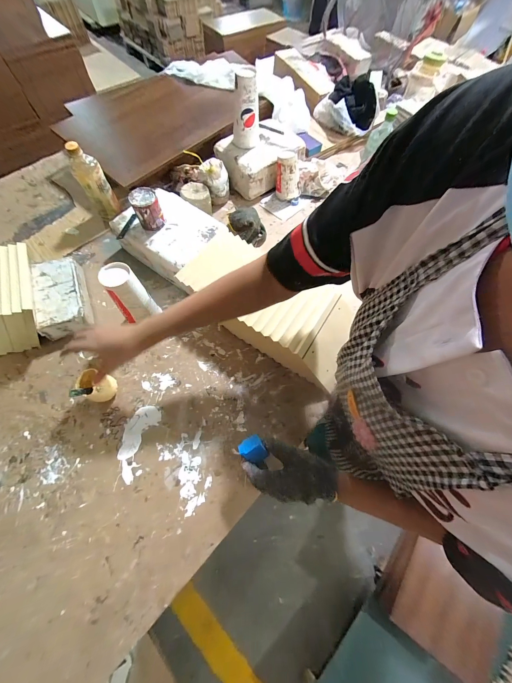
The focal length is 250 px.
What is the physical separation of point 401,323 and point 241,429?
0.393m

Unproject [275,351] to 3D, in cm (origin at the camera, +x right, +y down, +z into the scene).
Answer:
(4.7, 2.5, 60.7)

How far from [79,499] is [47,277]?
52.6 centimetres

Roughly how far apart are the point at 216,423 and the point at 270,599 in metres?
1.021

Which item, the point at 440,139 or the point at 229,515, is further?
the point at 229,515

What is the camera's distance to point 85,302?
2.004 ft

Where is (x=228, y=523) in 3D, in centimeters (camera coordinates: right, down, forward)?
(-5.1, 33.8, 45.6)

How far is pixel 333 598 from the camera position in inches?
41.43

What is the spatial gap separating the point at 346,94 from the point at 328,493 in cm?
128.8

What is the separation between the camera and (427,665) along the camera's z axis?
2.937 ft

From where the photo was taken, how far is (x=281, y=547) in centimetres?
109.1

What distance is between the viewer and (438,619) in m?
0.907

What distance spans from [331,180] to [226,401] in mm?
837

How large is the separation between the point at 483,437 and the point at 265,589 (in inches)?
50.38

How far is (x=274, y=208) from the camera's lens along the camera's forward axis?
0.841 meters

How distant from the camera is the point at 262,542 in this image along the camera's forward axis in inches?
42.59

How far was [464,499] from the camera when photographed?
213mm

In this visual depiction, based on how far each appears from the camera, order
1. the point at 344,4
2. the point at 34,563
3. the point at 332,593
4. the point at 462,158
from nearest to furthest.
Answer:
the point at 462,158 < the point at 34,563 < the point at 332,593 < the point at 344,4

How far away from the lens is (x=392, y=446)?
269 mm

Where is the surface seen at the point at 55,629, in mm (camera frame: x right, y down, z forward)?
(-317, 456, 388)

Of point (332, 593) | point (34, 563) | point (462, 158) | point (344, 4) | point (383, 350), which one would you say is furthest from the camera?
point (344, 4)

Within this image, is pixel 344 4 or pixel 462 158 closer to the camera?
pixel 462 158
